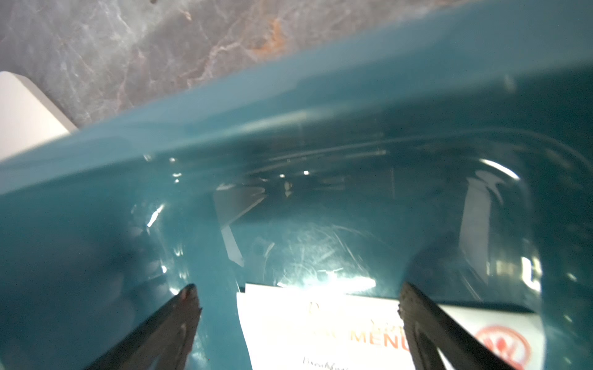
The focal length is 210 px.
- my fingertips and the DIM SUM INN menu, less than 3 inches apart?
A. No B. Yes
- B
